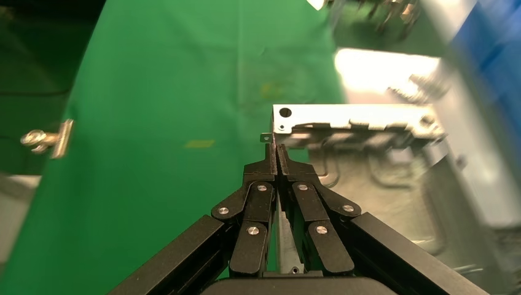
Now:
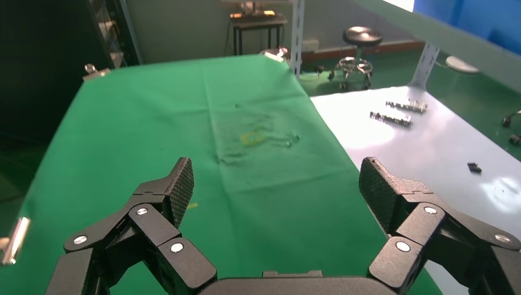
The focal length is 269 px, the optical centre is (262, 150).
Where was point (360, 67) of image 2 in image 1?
[404, 13]
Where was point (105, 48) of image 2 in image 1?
out of view
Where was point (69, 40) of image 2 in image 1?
out of view
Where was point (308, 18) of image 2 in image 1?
out of view
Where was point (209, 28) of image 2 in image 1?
out of view
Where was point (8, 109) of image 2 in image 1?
out of view
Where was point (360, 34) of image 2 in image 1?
out of view
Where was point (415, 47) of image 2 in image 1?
out of view
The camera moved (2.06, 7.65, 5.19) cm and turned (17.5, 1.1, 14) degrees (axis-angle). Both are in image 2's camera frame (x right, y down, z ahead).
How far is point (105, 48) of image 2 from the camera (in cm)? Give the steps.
In image 1: out of view, so can't triangulate
Estimated depth ~ 153.0 cm
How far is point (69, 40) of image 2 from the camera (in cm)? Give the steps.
In image 1: out of view, so can't triangulate
Estimated depth ~ 142.3 cm
